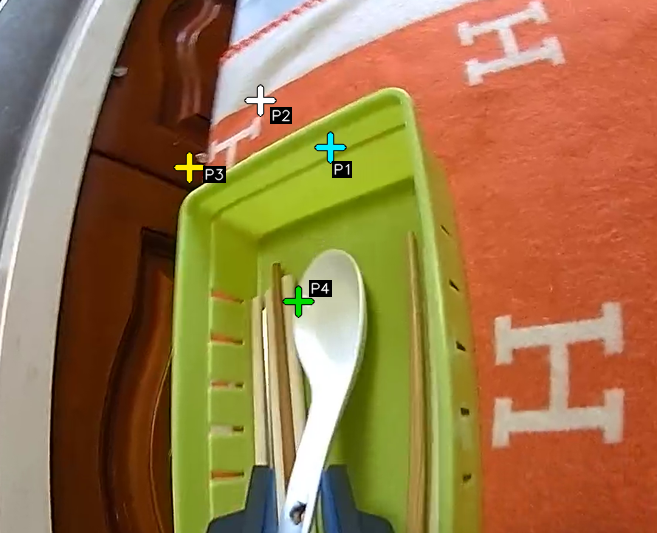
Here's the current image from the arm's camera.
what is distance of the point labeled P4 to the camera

19.1 cm.

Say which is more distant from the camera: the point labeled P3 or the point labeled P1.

The point labeled P3.

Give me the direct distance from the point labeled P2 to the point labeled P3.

16.3 cm.

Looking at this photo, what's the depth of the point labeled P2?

27.5 cm.

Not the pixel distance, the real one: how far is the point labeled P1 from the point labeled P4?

6.6 cm.

